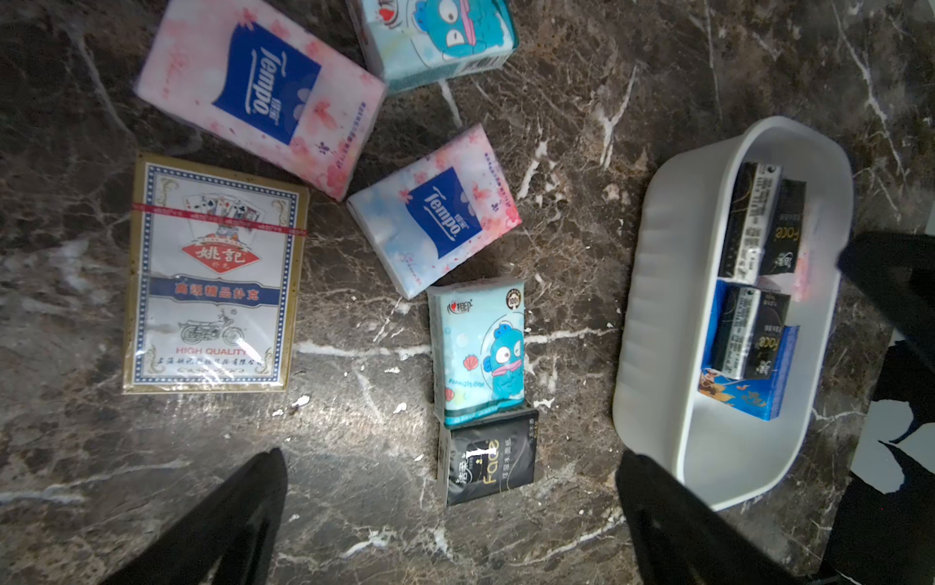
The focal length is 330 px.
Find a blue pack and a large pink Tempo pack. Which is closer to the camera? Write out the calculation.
Blue pack: pixel (475, 311), depth ≈ 17.3 cm
Large pink Tempo pack: pixel (238, 71), depth ≈ 12.0 cm
Depths: 12.0 < 17.3
Closer: large pink Tempo pack
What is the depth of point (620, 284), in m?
0.254
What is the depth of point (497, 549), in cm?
24.0
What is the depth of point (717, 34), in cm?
25.9
